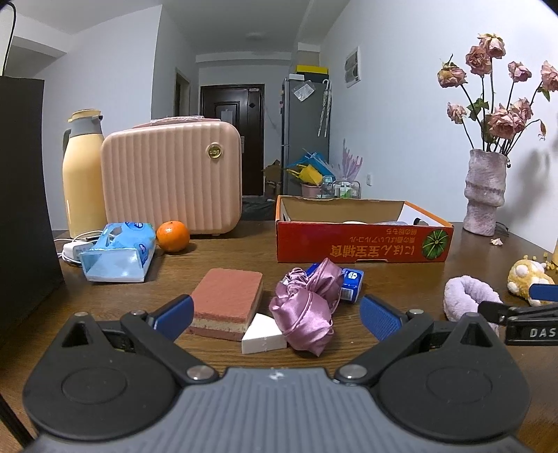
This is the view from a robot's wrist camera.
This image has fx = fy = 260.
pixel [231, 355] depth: 0.22 metres
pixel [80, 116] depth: 0.44 metres
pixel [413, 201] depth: 1.33 metres
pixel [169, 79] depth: 2.65 metres
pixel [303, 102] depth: 2.82 metres
